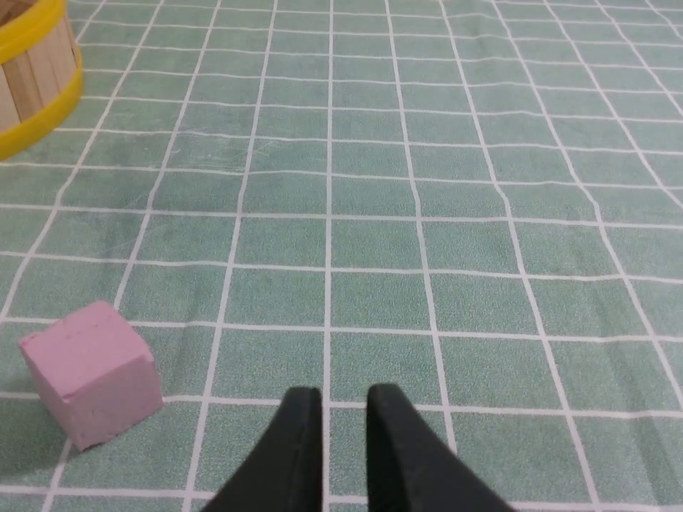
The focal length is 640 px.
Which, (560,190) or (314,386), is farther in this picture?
(560,190)

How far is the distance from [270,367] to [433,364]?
0.07 meters

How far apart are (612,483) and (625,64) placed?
34.7 cm

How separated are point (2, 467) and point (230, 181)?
7.19 inches

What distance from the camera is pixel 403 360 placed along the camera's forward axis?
0.868 ft

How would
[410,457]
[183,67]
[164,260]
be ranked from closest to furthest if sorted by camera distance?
1. [410,457]
2. [164,260]
3. [183,67]

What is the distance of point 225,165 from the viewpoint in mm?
358

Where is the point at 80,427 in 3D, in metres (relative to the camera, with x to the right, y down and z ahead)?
(-0.085, 0.056, 0.206)

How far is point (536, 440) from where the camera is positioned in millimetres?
242

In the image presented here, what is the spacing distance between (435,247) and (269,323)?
3.74 inches

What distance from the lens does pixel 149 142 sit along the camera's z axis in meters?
0.37

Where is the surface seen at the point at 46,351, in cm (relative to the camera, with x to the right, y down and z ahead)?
(-9.6, 3.1, 20.4)

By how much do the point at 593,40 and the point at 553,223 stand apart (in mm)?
237

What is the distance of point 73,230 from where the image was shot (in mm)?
310

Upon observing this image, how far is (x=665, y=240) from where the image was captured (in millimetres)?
335

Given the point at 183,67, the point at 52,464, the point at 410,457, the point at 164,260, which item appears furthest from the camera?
the point at 183,67

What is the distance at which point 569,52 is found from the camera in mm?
489

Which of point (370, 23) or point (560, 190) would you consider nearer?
point (560, 190)

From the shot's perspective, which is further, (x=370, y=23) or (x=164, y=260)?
(x=370, y=23)

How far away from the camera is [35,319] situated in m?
0.27

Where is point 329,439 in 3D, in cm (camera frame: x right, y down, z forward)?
(-0.2, 2.6, 9.2)

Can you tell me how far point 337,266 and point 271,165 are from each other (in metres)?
0.09

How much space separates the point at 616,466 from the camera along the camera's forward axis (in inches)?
9.31
